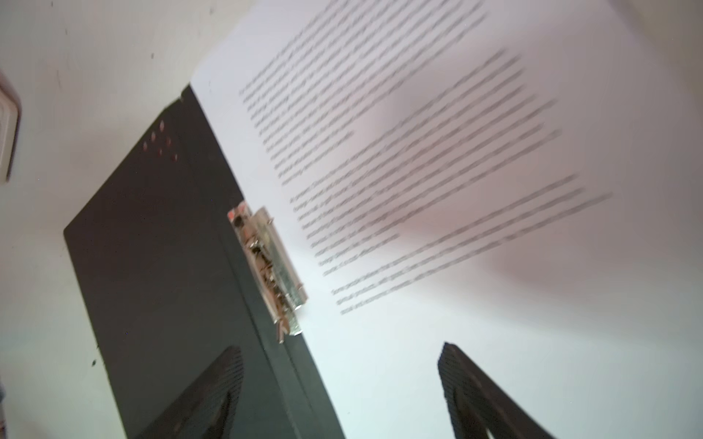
Give me the depth of the clip @ (270, 266). [centimeters]
=> About 18.3 centimeters.
How far does the paper @ (418, 152) lie from the point of view of this shot in centimeters?
=> Approximately 14.0 centimeters.
Of the two, the spot at pixel (394, 337) and the spot at pixel (472, 124), which one is farther back?
=> The farther one is the spot at pixel (394, 337).
What depth would a depth sensor at the camera report for the spot at pixel (621, 271) in centimeters?
=> Roughly 11.0 centimeters.
For this image, determine the depth of the spot at pixel (495, 332). [centimeters]
=> The depth is 13.1 centimeters.
Work out how far the spot at pixel (510, 330) is from the camera's viewpoint. [centimeters]
=> About 12.8 centimeters from the camera.
